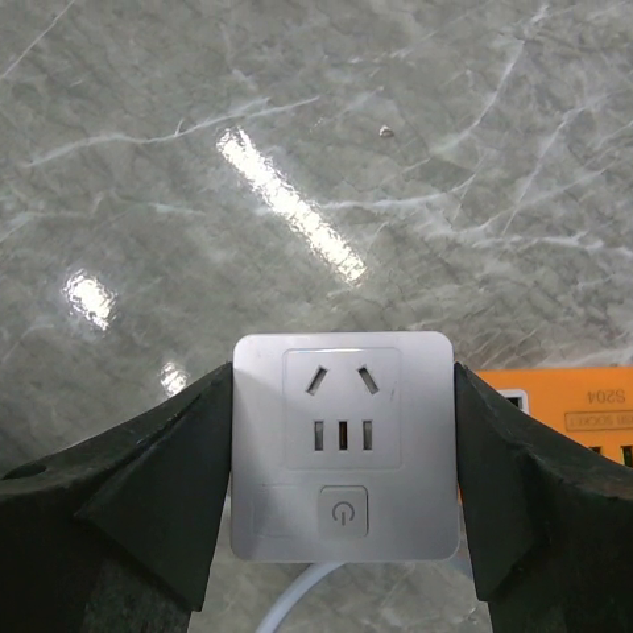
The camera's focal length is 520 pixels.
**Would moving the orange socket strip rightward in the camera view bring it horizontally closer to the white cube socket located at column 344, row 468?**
no

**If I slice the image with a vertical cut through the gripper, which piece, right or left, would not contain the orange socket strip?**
left

